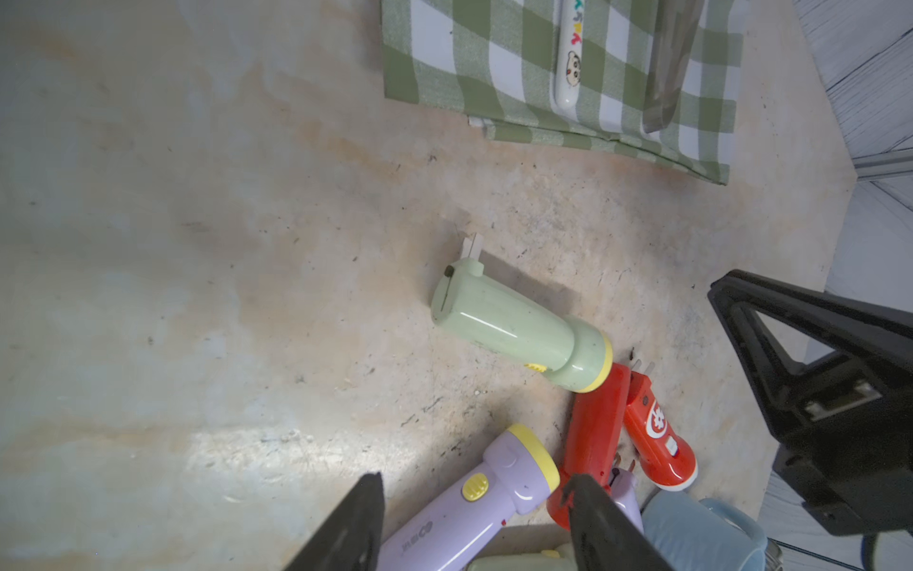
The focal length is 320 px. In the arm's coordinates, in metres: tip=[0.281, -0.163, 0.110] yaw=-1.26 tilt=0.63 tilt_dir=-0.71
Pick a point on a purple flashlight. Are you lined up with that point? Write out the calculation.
Purple flashlight: pixel (459, 514)
Spot straight below the gripper: (375, 377)
Error right in the picture: about 0.038 m
Error up in the picture: about -0.077 m
Picture right, in the arm's axes = (cos(yaw), sin(yaw)) = (cos(-1.26), sin(-1.26)) = (0.306, -0.952)
Picture up, in the arm's axes = (-sin(yaw), cos(yaw)) = (0.952, 0.306)
Move = error right * picture right + error up * picture up = 0.038 * (0.306, -0.952) + (-0.077) * (0.952, 0.306) = (-0.062, -0.060) m
Goal = tip + move = (0.281, -0.163) + (-0.062, -0.060) = (0.219, -0.223) m
Length of the move = sqrt((-0.062)^2 + (-0.060)^2) = 0.086 m
Lined up (within 0.02 m)? 0.086 >= 0.02, so no
